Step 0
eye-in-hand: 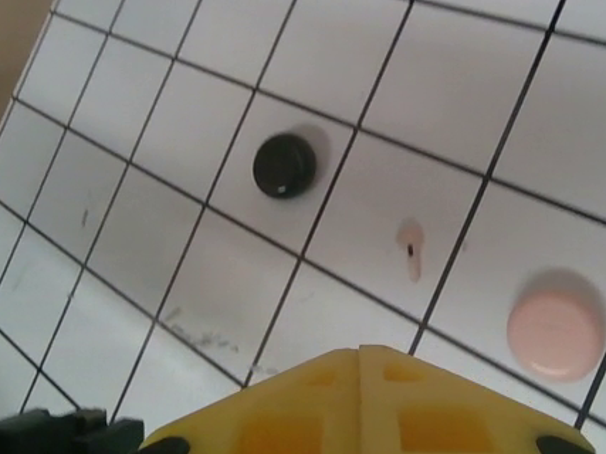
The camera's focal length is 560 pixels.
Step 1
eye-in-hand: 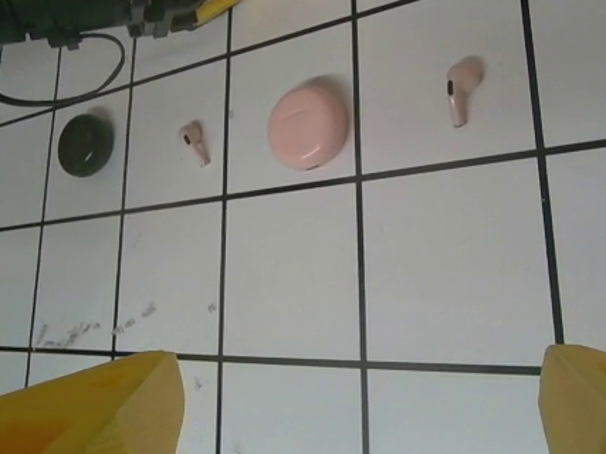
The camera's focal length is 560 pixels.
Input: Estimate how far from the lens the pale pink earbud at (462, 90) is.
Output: About 28.9 cm from the camera.
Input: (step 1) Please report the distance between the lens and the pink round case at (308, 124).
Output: Approximately 31.7 cm.
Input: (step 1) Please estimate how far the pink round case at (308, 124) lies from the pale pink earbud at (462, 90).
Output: Roughly 8.7 cm in a straight line.
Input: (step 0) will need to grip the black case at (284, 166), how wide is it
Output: About 4.7 cm.
